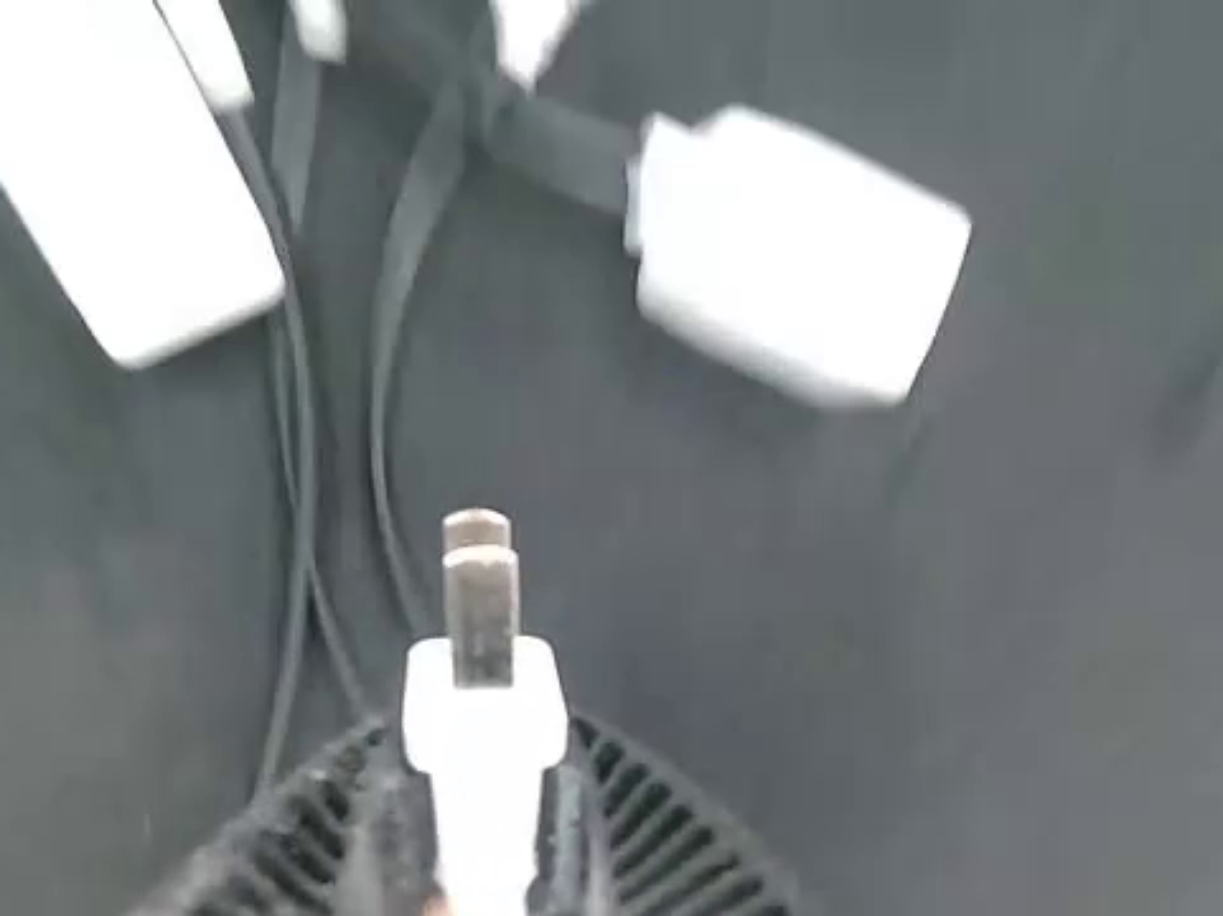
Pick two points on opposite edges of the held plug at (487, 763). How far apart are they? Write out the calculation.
Real span ~ 1.5 cm
Endpoints: (410, 763), (555, 763)
Span in the image = 555 - 410 = 145 px
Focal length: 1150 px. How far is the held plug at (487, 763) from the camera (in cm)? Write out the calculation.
Depth = focal length * real span / span in the image = 1150 * 1.5 / 145 = 11.9 cm
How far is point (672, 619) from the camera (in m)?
0.238
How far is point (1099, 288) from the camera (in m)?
0.257
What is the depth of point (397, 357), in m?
0.207
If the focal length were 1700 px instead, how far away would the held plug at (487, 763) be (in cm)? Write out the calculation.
Depth = focal length * real span / span in the image = 1700 * 1.5 / 145 = 17.6 cm
